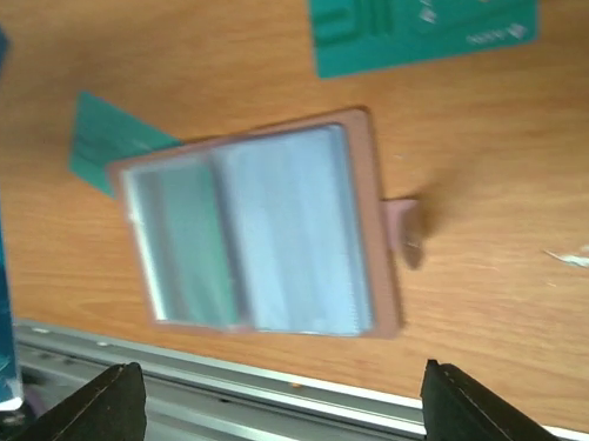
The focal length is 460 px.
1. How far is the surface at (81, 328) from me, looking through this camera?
~32.3 centimetres
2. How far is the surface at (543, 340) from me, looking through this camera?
~18.8 centimetres
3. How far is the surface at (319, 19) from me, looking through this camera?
~19.6 centimetres
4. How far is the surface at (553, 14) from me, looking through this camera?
~16.0 centimetres
